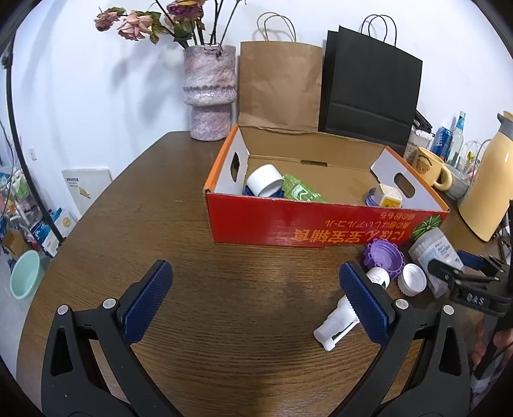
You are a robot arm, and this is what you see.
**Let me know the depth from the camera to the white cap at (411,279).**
16.1 centimeters

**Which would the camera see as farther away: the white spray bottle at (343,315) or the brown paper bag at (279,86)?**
the brown paper bag

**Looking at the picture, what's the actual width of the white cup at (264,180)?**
4.3 centimeters

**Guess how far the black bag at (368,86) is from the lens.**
34.4 centimeters

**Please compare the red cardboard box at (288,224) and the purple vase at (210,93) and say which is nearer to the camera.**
the red cardboard box

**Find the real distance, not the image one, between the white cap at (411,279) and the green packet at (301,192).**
18.2 centimeters

